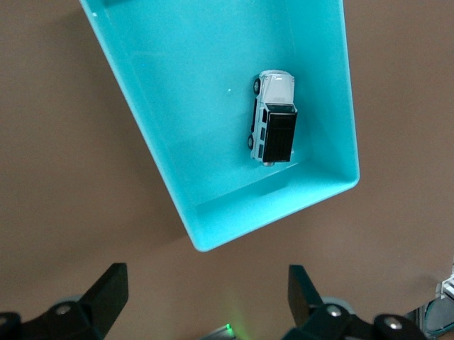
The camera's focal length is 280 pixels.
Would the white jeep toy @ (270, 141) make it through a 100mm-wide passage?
yes
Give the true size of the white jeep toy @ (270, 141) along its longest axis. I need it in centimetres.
roughly 13.0cm
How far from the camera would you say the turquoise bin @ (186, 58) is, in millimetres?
roughly 354mm
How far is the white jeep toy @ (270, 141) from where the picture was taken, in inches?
roughly 14.6in
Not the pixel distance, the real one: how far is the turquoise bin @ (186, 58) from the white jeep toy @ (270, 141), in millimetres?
roughly 154mm
